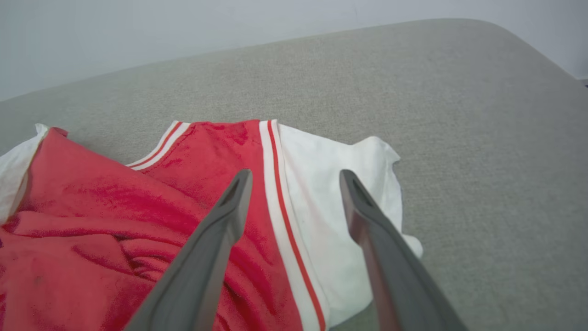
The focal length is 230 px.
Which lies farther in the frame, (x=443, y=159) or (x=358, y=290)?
(x=443, y=159)

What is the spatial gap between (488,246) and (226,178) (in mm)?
187

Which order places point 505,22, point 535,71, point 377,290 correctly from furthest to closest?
point 505,22 > point 535,71 > point 377,290

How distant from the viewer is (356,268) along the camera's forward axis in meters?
0.136

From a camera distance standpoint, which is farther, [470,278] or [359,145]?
[359,145]

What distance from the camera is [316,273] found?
137 millimetres

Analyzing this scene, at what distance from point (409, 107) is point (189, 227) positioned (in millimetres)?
217

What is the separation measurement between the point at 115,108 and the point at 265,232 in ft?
0.942

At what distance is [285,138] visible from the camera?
0.186 m

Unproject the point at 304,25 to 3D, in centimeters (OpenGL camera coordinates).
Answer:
(2.7, 30.3, -49.0)

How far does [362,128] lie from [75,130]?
34.8 centimetres

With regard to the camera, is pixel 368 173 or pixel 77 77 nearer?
pixel 368 173

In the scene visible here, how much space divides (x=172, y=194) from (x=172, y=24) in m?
0.491

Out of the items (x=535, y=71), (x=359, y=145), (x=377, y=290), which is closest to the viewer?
(x=377, y=290)

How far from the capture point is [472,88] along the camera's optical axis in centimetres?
22.1

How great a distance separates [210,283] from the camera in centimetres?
6.3

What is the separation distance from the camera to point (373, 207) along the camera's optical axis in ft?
0.277

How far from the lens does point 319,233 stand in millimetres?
149

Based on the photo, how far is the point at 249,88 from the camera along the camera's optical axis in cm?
26.8

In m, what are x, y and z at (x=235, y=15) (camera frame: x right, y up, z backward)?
(-0.123, 0.315, -0.475)

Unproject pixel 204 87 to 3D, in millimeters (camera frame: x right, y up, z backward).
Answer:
(-114, 98, -288)

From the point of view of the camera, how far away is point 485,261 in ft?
0.431

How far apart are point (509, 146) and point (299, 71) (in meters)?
0.221
